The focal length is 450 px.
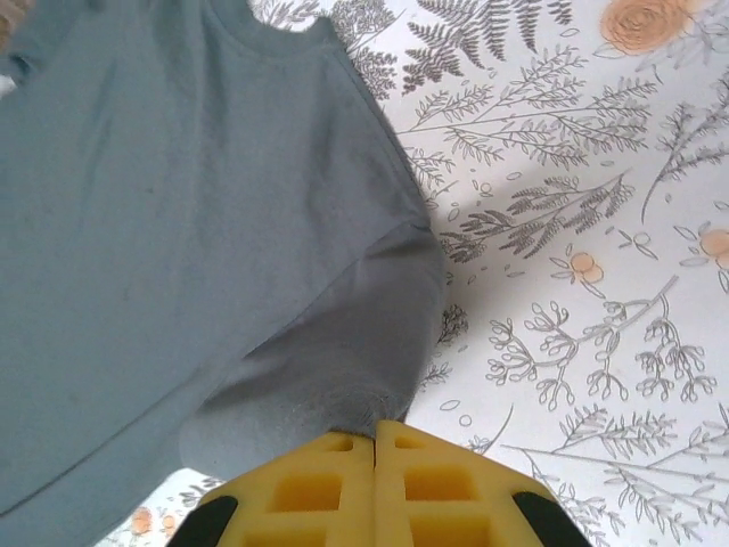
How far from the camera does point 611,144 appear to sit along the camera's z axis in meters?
0.232

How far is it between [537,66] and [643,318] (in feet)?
0.501

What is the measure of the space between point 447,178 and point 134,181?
0.280m

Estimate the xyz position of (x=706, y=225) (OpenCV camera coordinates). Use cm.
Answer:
(16.0, -2.3, 20.7)

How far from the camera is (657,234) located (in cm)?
21.5

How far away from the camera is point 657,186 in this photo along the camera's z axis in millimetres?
219

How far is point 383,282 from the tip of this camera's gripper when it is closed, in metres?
0.140

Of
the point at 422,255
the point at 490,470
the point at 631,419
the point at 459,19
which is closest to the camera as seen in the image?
the point at 490,470

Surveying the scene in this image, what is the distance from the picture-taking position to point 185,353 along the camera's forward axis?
32.6 cm

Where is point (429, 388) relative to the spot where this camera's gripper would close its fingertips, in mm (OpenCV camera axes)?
(33, 28, 154)

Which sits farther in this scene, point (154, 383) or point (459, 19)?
point (154, 383)

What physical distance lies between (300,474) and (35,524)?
410mm

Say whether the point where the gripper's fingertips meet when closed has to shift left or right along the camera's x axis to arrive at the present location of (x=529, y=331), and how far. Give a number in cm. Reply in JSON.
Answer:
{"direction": "right", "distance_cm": 8.3}

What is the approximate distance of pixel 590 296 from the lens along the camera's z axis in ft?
0.730

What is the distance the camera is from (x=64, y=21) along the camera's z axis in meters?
0.463

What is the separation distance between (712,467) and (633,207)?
12.2 centimetres

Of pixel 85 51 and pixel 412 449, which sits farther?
pixel 85 51

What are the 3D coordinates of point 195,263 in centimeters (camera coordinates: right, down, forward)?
(-13.2, -0.7, 33.9)

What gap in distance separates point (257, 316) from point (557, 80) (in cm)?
23.6

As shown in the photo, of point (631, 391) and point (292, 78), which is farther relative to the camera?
point (292, 78)

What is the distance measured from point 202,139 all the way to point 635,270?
314 millimetres

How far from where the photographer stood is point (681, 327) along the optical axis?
0.204 m

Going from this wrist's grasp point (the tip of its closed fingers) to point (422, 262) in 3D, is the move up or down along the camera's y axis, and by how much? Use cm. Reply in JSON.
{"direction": "up", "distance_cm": 4.1}

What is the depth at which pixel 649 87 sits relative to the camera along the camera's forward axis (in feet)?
0.753

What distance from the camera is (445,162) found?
269 mm

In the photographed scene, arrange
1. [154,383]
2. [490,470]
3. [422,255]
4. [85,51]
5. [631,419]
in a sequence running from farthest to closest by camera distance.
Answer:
1. [85,51]
2. [154,383]
3. [422,255]
4. [631,419]
5. [490,470]

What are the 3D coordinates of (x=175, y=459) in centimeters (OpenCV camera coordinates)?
(-13.3, 13.0, 30.6)
